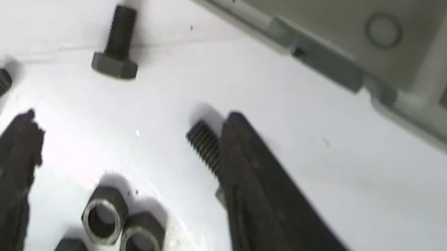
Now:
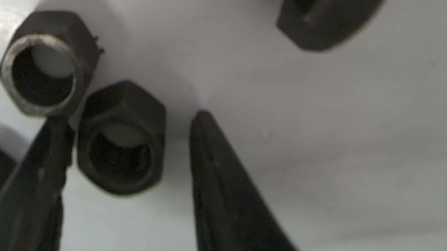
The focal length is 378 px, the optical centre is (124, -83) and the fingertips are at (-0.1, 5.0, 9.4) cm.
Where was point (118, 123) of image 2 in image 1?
[140, 236]
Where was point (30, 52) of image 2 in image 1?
[96, 209]
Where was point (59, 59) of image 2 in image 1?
[109, 214]
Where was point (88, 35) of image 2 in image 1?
[123, 200]
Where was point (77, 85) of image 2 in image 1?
[117, 226]
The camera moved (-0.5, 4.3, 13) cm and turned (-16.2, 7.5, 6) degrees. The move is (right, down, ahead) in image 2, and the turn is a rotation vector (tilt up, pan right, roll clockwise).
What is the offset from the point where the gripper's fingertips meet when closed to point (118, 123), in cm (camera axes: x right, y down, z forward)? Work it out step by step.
Match in image 1: (140, 236)
Lens distortion: small, but non-square pixels can throw off triangulation
Depth by eye ≈ 8.9 cm
Right of the camera ≈ -0.1 cm
Down from the camera ≈ 4.6 cm
From the fingertips = (right, down, depth) - fingertips = (-0.1, 4.6, 8.9) - (-0.1, 5.0, 9.4) = (0.0, -0.4, -0.5) cm
Between the fingers? yes
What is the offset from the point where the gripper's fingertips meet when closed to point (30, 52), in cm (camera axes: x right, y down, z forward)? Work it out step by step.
Match in image 1: (96, 209)
Lens distortion: small
Without the rotation = (96, 209) rotated by (16.2, -7.5, -6) degrees = (75, 72)
Shift in x = 75 - 30 = 45 px
Pixels from centre = 75 - 124 = -49 px
Depth = (focal length * move right - pixels from centre * move ahead) / shift = (378 * (-0.5) - (-49) * 13) / 45 = (-189 - (-637)) / 45 = 448 / 45 = 10.0 cm
Right of the camera ≈ -2.5 cm
Down from the camera ≈ 3.3 cm
From the fingertips = (right, down, depth) - fingertips = (-2.5, 3.3, 10.0) - (-0.1, 5.0, 9.4) = (-2.4, -1.7, 0.6) cm
Between the fingers? maybe
